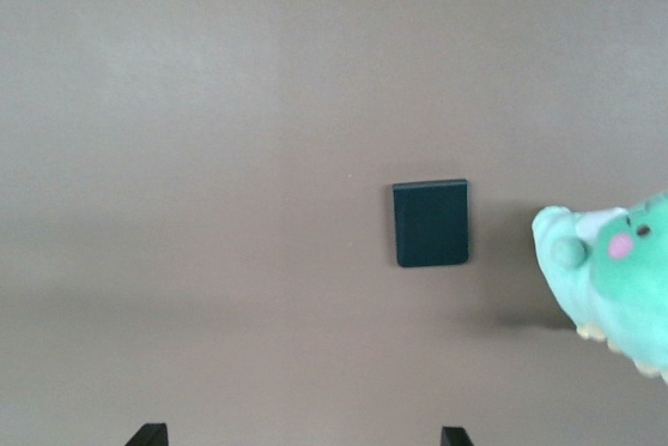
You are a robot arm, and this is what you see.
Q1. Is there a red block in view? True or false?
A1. false

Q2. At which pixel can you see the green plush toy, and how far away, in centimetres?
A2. <636, 278>, 30.3 centimetres

